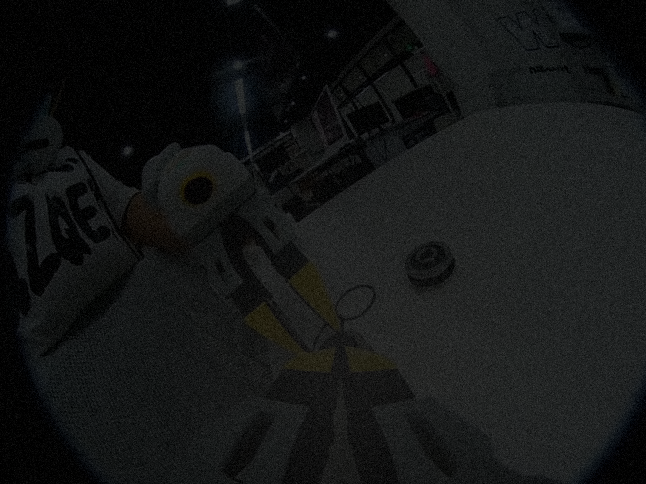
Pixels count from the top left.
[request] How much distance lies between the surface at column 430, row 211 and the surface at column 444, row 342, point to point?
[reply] 19.0cm
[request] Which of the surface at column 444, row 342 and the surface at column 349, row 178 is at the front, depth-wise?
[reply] the surface at column 444, row 342
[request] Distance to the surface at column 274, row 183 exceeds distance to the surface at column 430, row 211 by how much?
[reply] 353.5cm
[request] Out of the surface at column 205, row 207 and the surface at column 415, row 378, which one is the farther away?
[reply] the surface at column 205, row 207
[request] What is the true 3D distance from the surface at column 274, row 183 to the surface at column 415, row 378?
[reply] 408.1cm
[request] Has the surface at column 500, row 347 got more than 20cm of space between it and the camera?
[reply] nope
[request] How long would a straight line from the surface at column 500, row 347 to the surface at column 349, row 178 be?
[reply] 259.7cm
